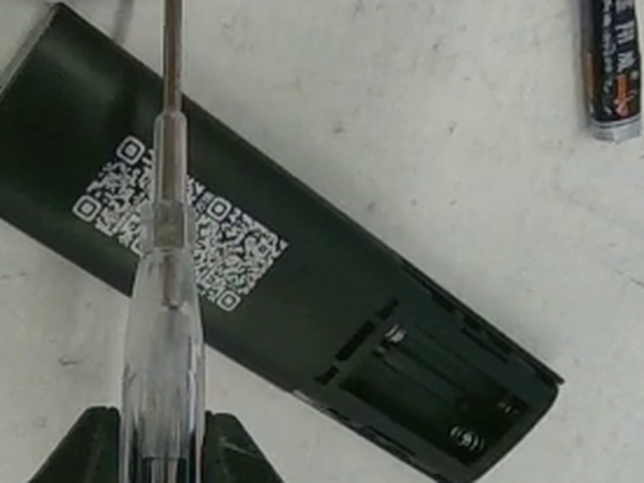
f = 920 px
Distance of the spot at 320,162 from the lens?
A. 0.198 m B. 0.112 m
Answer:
A. 0.198 m
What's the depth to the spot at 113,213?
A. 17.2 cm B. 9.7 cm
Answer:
A. 17.2 cm
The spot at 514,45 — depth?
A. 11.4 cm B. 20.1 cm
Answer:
B. 20.1 cm
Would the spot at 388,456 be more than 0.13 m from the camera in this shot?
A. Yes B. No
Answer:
A. Yes
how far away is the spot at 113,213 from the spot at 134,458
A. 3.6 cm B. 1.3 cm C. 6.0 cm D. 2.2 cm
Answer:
C. 6.0 cm
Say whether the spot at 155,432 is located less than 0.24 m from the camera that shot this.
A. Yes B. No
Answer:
A. Yes
